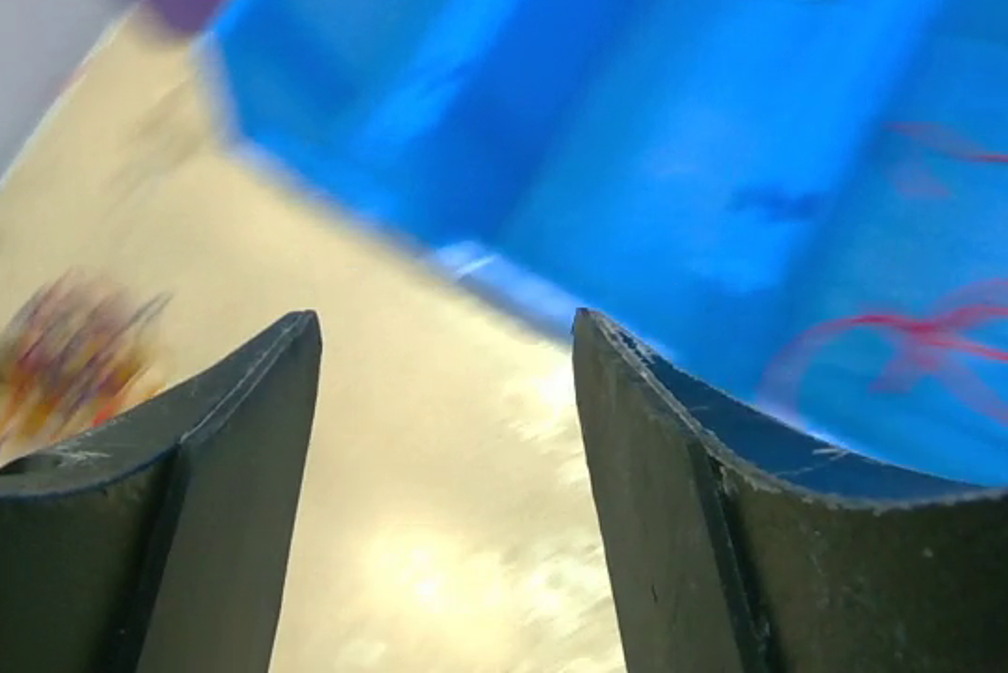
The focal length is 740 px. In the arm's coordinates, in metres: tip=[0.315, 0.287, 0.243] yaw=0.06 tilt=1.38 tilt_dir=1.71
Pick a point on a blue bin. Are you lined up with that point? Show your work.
Blue bin: pixel (623, 49)
Where the gripper would land, going straight down: (638, 488)
Error right in the image ≈ 0.022 m (as if seen from straight overhead; perspective puts the point's pixel left of the landing spot)
Error up in the image ≈ 0.237 m
Image right, in the arm's axes = (cos(yaw), sin(yaw)) = (cos(0.06), sin(0.06)) = (0.998, 0.060)
Image up, in the arm's axes = (-sin(yaw), cos(yaw)) = (-0.060, 0.998)
Move = error right × image right + error up × image up = 0.022 × (0.998, 0.060) + 0.237 × (-0.060, 0.998) = (0.008, 0.238) m
Target = tip + move = (0.315, 0.287) + (0.008, 0.238) = (0.323, 0.525) m
Length of the move = √(0.008² + 0.238²) = 0.238 m
Lined up (within 0.02 m)? 0.238 ≥ 0.02, so no
